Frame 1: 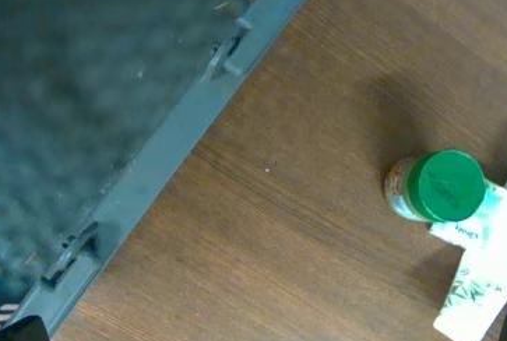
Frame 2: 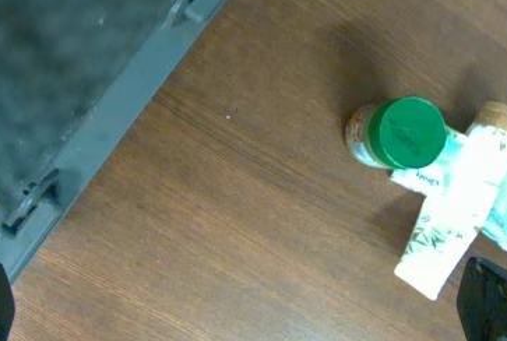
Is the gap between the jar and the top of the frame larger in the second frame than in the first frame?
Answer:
no
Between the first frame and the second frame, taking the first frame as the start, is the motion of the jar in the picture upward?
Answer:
yes
